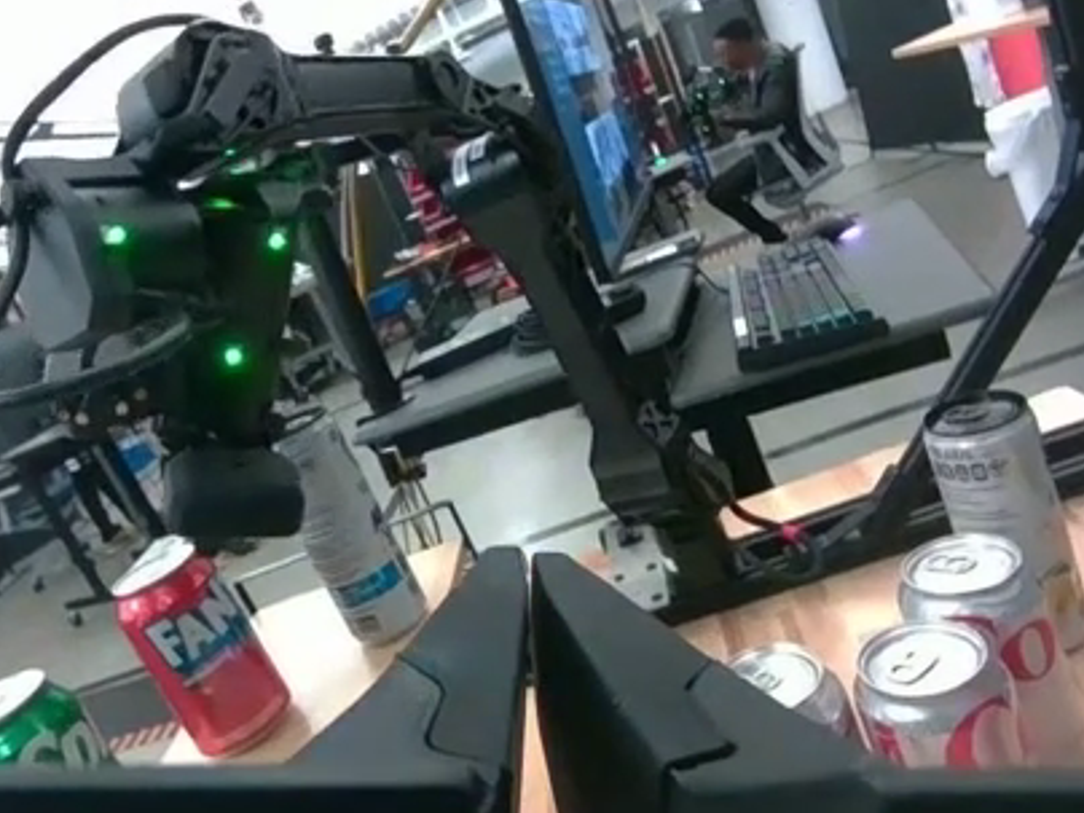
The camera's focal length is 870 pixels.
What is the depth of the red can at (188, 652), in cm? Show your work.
Real span ~ 6.3 cm
Opposite edges: (152, 675), (246, 617)
Apparent span = sqrt((246 - 152)**2 + (675 - 617)**2) = 110 px
Depth = focal length * real span / apparent span = 870 * 6.3 / 110 = 49.8 cm
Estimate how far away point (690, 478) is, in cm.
68.5
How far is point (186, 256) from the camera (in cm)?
37.6
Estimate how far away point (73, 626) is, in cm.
440.6
